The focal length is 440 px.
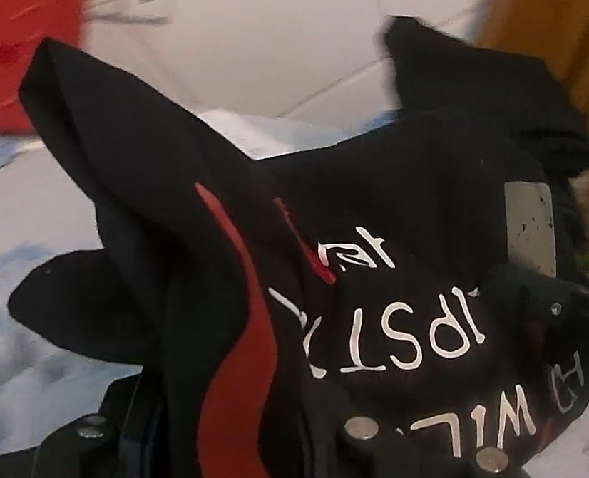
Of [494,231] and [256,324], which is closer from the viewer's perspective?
[256,324]

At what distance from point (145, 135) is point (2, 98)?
1.582ft

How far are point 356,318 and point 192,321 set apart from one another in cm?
7.0

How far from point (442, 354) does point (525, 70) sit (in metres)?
0.46

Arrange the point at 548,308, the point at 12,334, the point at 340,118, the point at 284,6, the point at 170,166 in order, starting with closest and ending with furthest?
1. the point at 170,166
2. the point at 548,308
3. the point at 12,334
4. the point at 284,6
5. the point at 340,118

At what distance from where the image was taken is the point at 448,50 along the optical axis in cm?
44.7

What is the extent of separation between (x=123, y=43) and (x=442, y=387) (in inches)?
29.40

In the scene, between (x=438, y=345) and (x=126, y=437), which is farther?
(x=438, y=345)

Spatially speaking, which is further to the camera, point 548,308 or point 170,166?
point 548,308

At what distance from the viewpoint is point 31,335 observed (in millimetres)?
317

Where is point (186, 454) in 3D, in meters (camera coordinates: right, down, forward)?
(-0.019, 0.042, 0.075)

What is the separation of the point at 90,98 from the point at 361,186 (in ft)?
0.36

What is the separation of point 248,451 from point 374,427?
0.03m

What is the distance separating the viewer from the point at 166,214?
0.277ft

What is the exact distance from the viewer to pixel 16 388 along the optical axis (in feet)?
0.92

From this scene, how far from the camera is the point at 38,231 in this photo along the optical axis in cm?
39.6

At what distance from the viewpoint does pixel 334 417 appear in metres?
0.09

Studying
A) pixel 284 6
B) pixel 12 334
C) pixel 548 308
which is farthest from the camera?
pixel 284 6

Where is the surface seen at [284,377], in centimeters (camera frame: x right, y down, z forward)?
(-0.2, 2.8, 8.5)

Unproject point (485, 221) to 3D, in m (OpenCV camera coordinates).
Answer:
(0.083, -0.007, 0.178)

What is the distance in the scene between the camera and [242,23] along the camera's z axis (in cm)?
71.6

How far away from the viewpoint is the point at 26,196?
422mm

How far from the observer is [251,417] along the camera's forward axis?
0.08m
